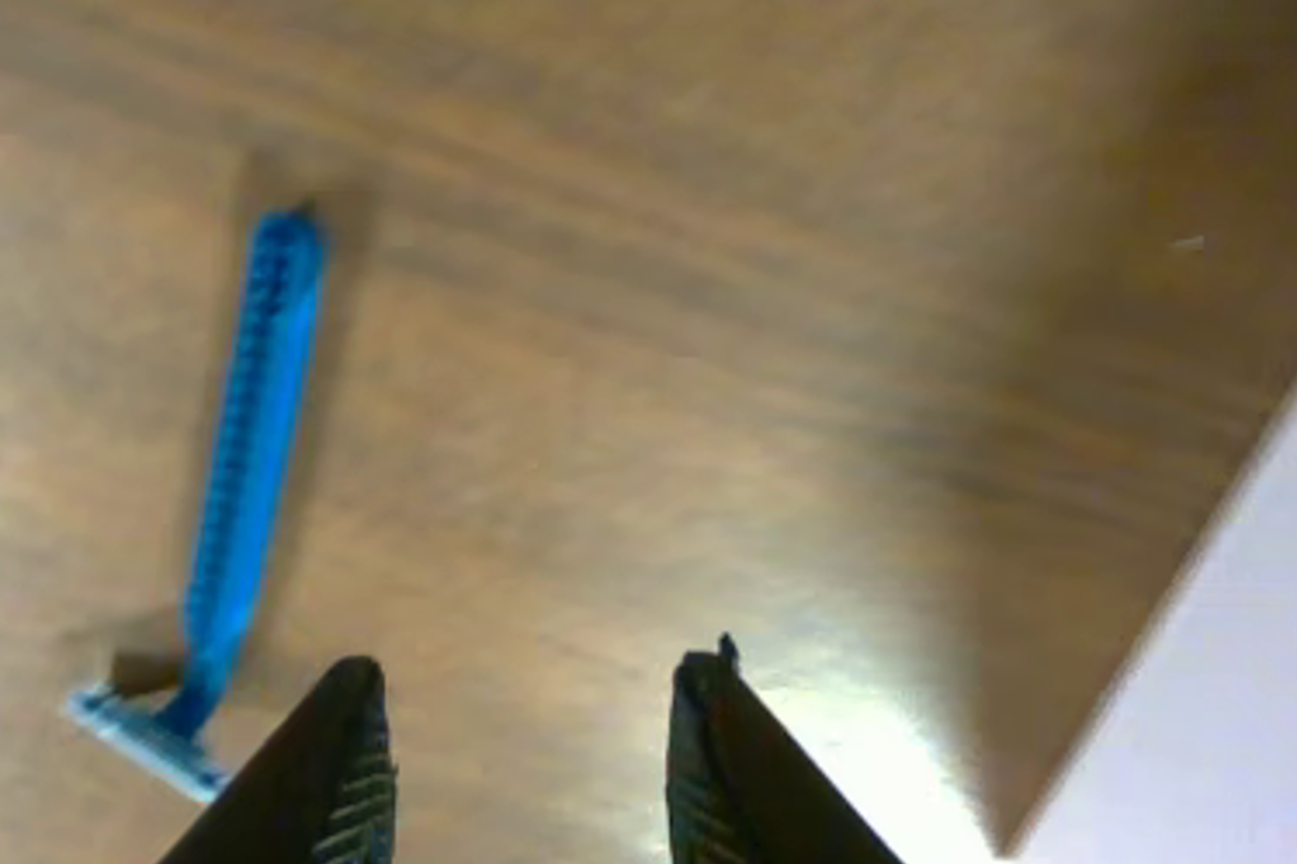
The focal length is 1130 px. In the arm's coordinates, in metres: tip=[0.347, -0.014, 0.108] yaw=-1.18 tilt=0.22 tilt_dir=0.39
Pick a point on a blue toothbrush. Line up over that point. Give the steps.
Blue toothbrush: at (279, 317)
Spot straight below the gripper: (533, 349)
Gap right in the image ≈ -0.046 m
Gap up in the image ≈ 0.007 m
Image right, in the arm's axes = (cos(yaw), sin(yaw)) = (cos(-1.18), sin(-1.18)) = (0.381, -0.925)
Image up, in the arm's axes = (-sin(yaw), cos(yaw)) = (0.925, 0.381)
Move = gap right × image right + gap up × image up = -0.046 × (0.381, -0.925) + 0.007 × (0.925, 0.381) = (-0.011, 0.045) m
Target = tip + move = (0.347, -0.014) + (-0.011, 0.045) = (0.336, 0.031) m
Length of the move = √((-0.011)² + 0.045²) = 0.046 m
Already lined up (within 0.02 m)? 0.046 ≥ 0.02, so no
